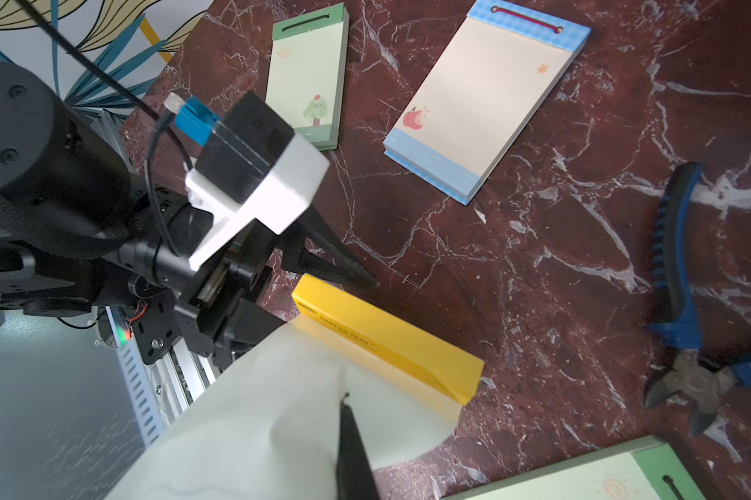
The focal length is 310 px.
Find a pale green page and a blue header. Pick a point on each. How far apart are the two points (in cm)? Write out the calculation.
Pale green page: at (604, 491), depth ≈ 19.2 cm
Blue header: at (569, 38), depth ≈ 23.8 cm
Difference in the image plane ≈ 28.8 cm
Depth difference = 23.8 - 19.2 = 4.6 cm
Distance = sqrt(difference in the image plane^2 + depth difference^2) = sqrt(28.8^2 + 4.6^2) = 29.2 cm
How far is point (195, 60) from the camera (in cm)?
45.4
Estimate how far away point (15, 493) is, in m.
0.455
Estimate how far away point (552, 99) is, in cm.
25.4
